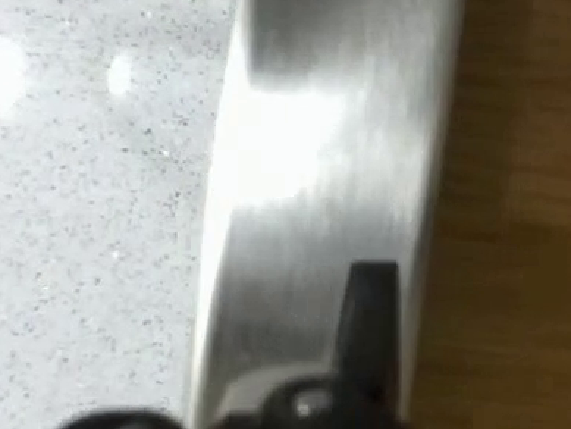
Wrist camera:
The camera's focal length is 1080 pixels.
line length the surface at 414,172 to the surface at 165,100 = 0.782 m.
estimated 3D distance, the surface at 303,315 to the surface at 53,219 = 0.809 m.
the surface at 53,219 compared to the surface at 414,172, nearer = The surface at 414,172.
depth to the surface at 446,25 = 0.173 m.
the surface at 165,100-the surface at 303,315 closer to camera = The surface at 303,315.
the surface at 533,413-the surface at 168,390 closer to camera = The surface at 533,413.
